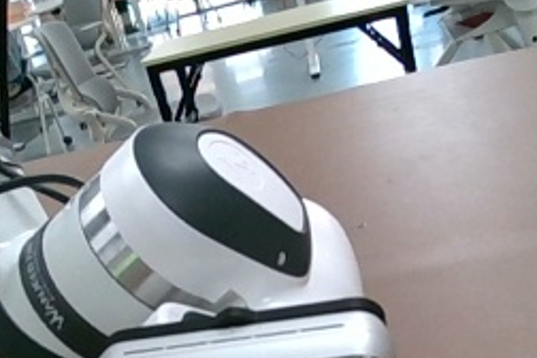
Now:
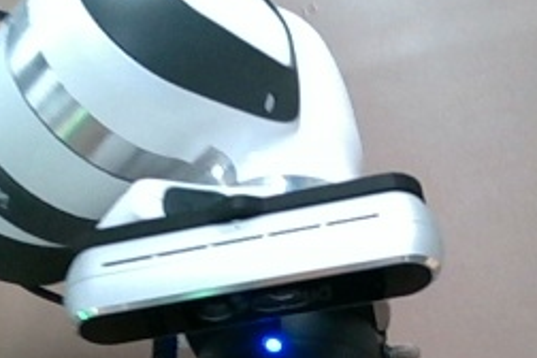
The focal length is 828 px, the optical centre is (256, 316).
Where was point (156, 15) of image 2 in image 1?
[196, 184]
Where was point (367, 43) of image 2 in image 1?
[404, 254]
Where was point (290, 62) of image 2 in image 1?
[303, 230]
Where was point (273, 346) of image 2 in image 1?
out of view
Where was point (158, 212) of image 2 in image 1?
[175, 322]
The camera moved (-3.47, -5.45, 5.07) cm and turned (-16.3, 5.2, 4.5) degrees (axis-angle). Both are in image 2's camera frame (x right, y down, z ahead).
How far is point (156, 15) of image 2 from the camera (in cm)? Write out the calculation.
Match in image 1: (196, 184)
Lens distortion: small
With the camera's turn undone = (196, 184) rotated by (16.3, -5.2, -4.5) degrees = (89, -71)
Shift in y = -71 - 15 = -86 px
Pixels from centre = -71 - 316 = -387 px
Depth = (focal length * move down - pixels from centre * move ahead) / shift = (828 * (-5.45) - (-387) * 5.07) / (-86) = (-4512.6 - (-1962.09)) / (-86) = -2550.51 / (-86) = 29.7 cm
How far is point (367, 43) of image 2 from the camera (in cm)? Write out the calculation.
Match in image 1: (404, 254)
Lens distortion: small
With the camera's turn undone = (404, 254) rotated by (16.3, -5.2, -4.5) degrees = (319, -2)
Shift in x = 319 - 367 = -48 px
Pixels from centre = 319 - 256 = 63 px
Depth = (focal length * move right - pixels from centre * move ahead) / shift = (828 * (-3.47) - 63 * 5.07) / (-48) = (-2873.16 - 319.41) / (-48) = -3192.57 / (-48) = 66.5 cm
